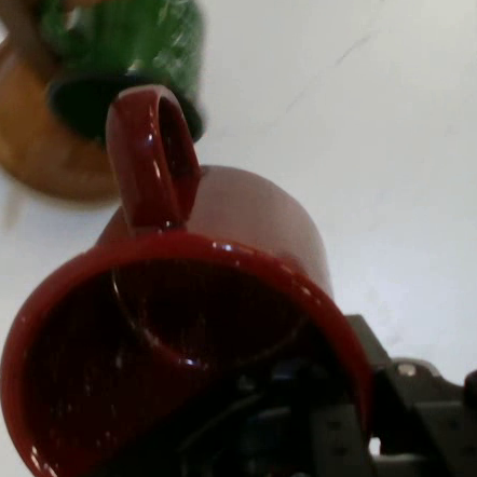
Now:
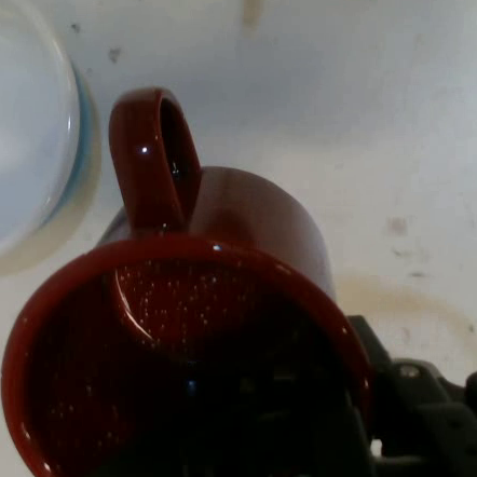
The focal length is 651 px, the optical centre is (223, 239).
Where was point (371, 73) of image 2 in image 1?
hidden
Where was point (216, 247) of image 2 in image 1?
moved
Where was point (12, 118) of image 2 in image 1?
out of view
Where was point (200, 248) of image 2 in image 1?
moved
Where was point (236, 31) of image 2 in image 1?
out of view
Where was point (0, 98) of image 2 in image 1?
out of view
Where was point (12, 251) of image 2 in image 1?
out of view
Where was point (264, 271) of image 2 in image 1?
moved
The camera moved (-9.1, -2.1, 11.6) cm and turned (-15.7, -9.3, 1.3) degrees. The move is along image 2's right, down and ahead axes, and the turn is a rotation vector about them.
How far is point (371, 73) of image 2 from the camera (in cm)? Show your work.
Match in image 1: hidden, so can't triangulate
Depth by eye ≈ 33.1 cm
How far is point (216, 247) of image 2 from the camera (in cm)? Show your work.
Match in image 1: it moved, so can't triangulate
Depth by eye ≈ 13.2 cm
